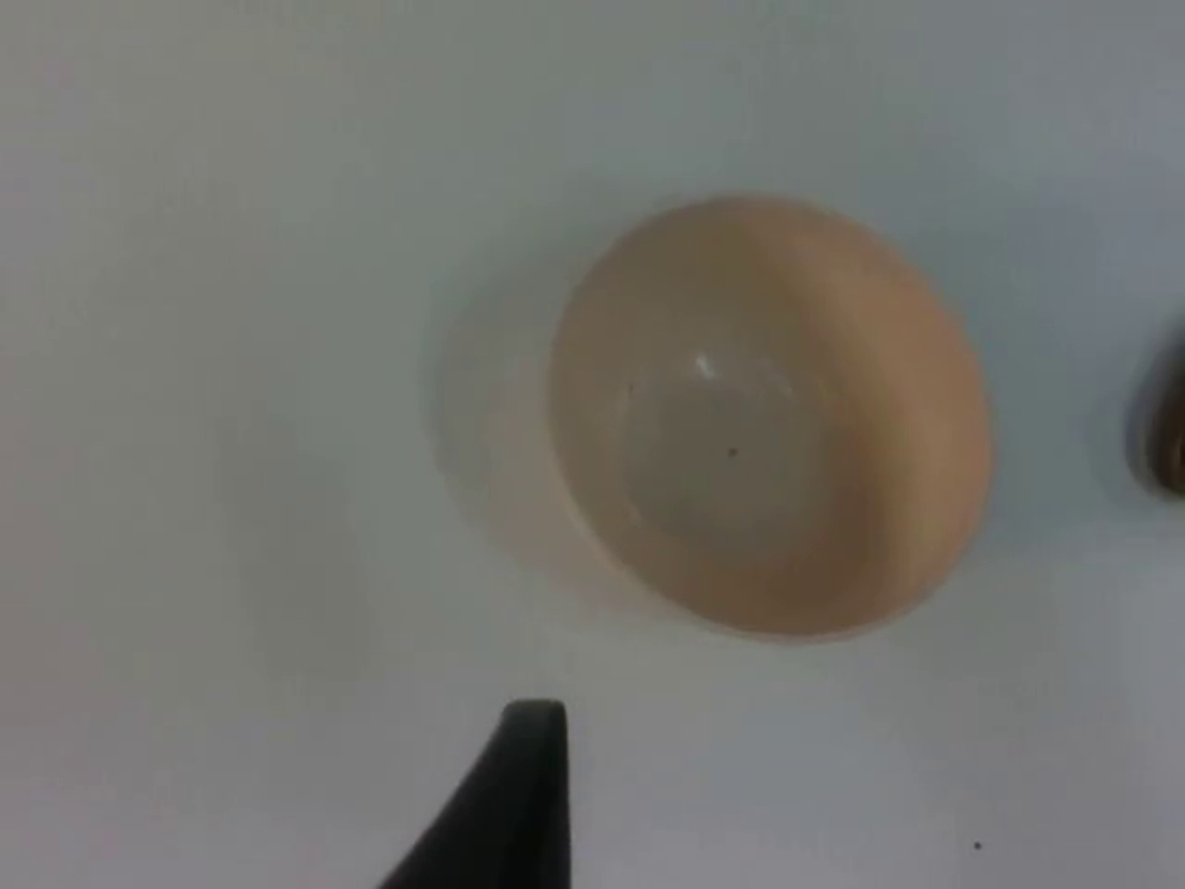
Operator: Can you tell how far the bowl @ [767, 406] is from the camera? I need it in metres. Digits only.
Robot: 0.429
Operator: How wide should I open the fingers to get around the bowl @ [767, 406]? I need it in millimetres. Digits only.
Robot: 152
